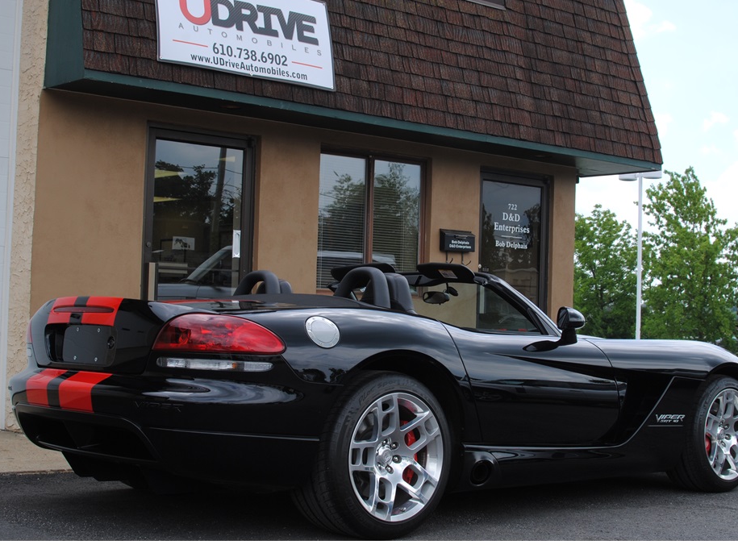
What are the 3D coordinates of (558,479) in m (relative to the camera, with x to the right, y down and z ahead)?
(0.97, 1.04, 4.69)

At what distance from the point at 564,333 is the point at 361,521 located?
1.68 metres

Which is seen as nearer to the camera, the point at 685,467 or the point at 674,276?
the point at 685,467

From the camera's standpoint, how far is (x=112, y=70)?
6998 mm

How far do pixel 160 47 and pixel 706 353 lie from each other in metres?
4.69

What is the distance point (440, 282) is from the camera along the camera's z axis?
5150 mm

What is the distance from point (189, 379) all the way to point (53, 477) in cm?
240

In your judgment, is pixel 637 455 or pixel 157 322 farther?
pixel 637 455

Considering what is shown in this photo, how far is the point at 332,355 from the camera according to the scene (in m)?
3.83

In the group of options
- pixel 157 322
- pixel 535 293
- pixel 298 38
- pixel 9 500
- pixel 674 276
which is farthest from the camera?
pixel 674 276

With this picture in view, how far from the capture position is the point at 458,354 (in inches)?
170

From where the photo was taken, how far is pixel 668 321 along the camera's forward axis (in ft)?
170

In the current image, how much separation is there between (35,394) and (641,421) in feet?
10.4

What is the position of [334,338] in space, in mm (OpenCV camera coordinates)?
(-147, 265, 3875)

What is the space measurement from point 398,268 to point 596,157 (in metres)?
2.62

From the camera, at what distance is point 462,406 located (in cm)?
427

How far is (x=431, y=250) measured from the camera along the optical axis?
9.77 meters

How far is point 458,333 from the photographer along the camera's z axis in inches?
175

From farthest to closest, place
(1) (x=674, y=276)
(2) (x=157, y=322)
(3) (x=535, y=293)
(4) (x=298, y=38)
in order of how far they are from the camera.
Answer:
1. (1) (x=674, y=276)
2. (3) (x=535, y=293)
3. (4) (x=298, y=38)
4. (2) (x=157, y=322)

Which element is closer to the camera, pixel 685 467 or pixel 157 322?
pixel 157 322

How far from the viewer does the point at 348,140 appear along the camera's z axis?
9162 millimetres

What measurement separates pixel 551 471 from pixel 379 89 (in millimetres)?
4928

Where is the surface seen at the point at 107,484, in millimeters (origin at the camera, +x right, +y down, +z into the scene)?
(-1497, 1195, 5254)
